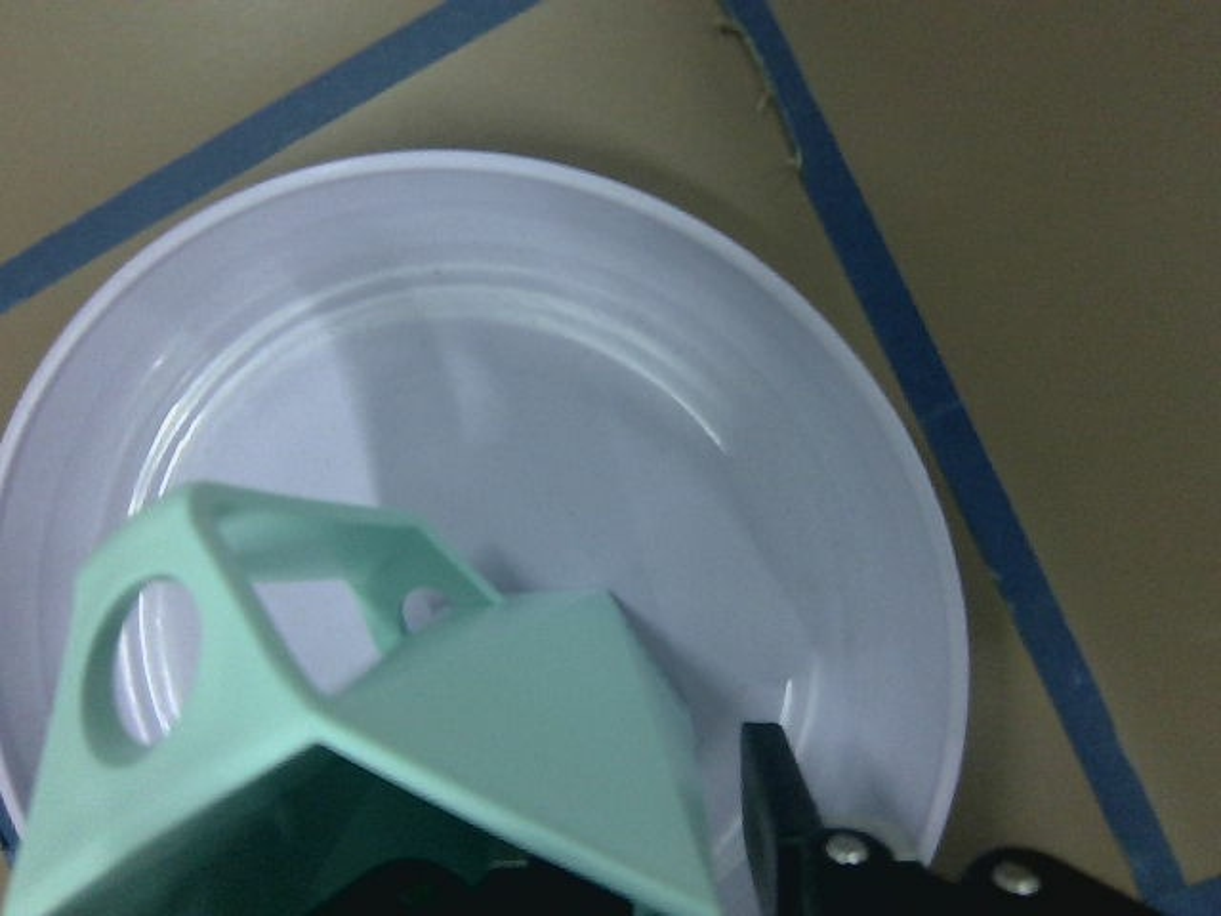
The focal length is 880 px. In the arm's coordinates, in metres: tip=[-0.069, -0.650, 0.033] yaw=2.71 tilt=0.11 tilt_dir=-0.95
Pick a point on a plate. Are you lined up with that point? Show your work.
Plate: at (628, 361)
Going straight down, the gripper lands at: (687, 731)
Gap right in the image ≈ -0.011 m
Gap up in the image ≈ 0.076 m
Image right, in the arm's axes = (cos(yaw), sin(yaw)) = (cos(2.71), sin(2.71)) = (-0.908, 0.418)
Image up, in the arm's axes = (-sin(yaw), cos(yaw)) = (-0.418, -0.908)
Move = gap right × image right + gap up × image up = -0.011 × (-0.908, 0.418) + 0.076 × (-0.418, -0.908) = (-0.022, -0.074) m
Goal = tip + move = (-0.069, -0.650) + (-0.022, -0.074) = (-0.091, -0.724) m
Distance to move = √((-0.022)² + (-0.074)²) = 0.077 m
Lined up (within 0.02 m)? 0.077 ≥ 0.02, so no
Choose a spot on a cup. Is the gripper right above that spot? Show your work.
Cup: at (420, 745)
Going straight down, the gripper lands at: (687, 731)
Gap right in the image ≈ -0.025 m
Gap up in the image ≈ 0.033 m
Image right, in the arm's axes = (cos(yaw), sin(yaw)) = (cos(2.71), sin(2.71)) = (-0.908, 0.418)
Image up, in the arm's axes = (-sin(yaw), cos(yaw)) = (-0.418, -0.908)
Move = gap right × image right + gap up × image up = -0.025 × (-0.908, 0.418) + 0.033 × (-0.418, -0.908) = (0.009, -0.040) m
Goal = tip + move = (-0.069, -0.650) + (0.009, -0.040) = (-0.060, -0.690) m
Distance to move = √(0.009² + (-0.040)²) = 0.041 m
Lined up (within 0.02 m)? 0.041 ≥ 0.02, so no
